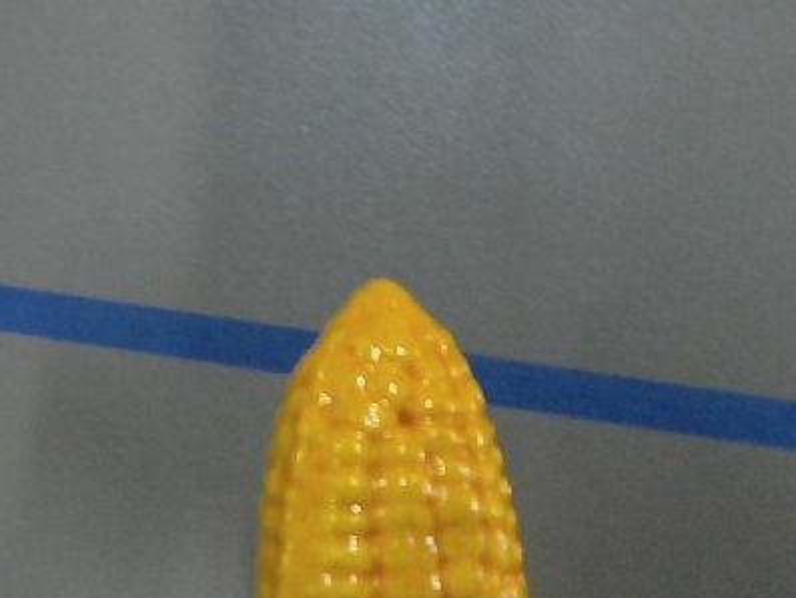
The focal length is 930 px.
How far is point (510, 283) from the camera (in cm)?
20.2
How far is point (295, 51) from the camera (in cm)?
21.6
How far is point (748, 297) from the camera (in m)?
0.200
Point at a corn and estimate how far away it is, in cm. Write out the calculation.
Position in the image: (391, 552)
Opposite edges: (269, 469), (502, 469)
Apparent size = 502 − 269 = 233 px
Physical size ≈ 3.5 cm
Distance from the camera = focal length × physical size ÷ apparent size = 930 × 3.5 ÷ 233 = 14.0 cm
